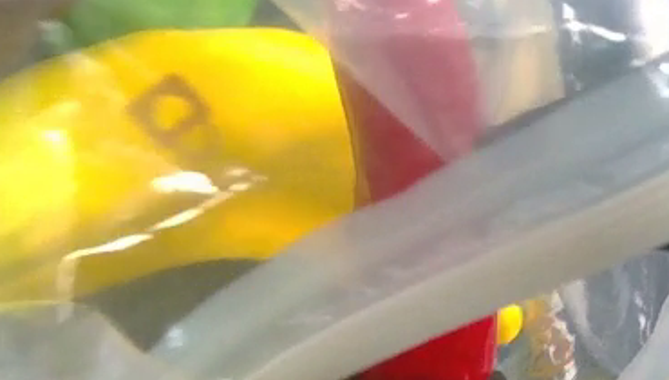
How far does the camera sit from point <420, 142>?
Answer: 10.3 centimeters.
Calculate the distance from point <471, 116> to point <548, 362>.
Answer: 30.4 centimeters.
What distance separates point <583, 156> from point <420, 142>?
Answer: 2.3 centimeters.
